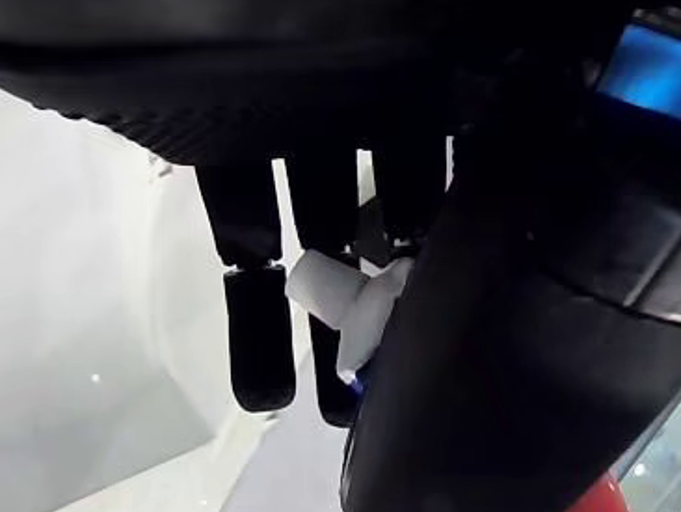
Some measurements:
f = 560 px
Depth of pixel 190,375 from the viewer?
Looks like 51.1 centimeters.

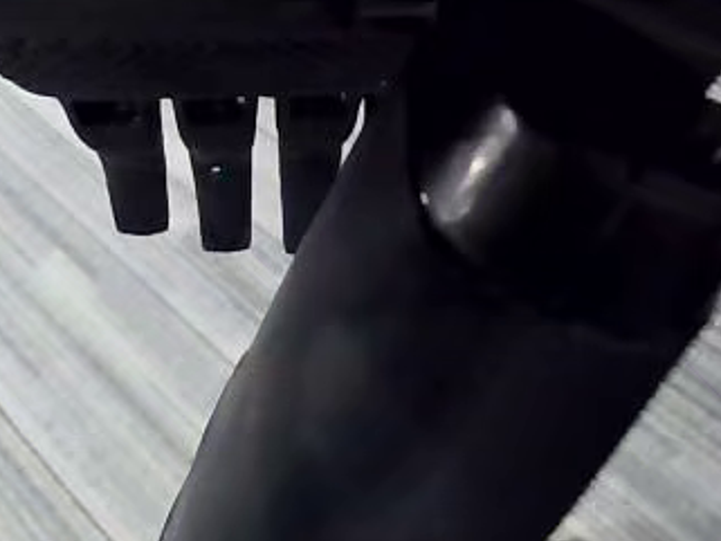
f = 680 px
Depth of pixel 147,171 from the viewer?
Looks like 14.9 centimeters.

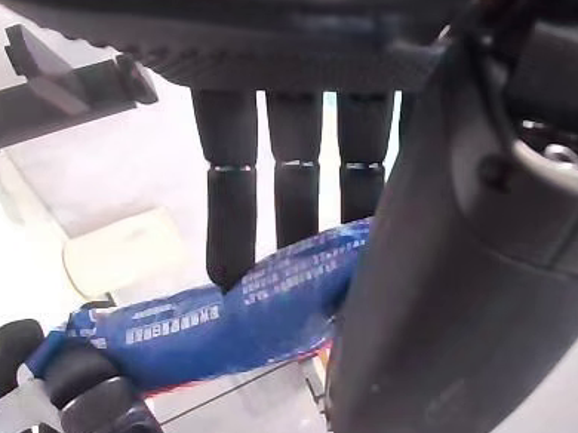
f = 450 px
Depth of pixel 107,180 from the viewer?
Looks like 60.1 centimeters.

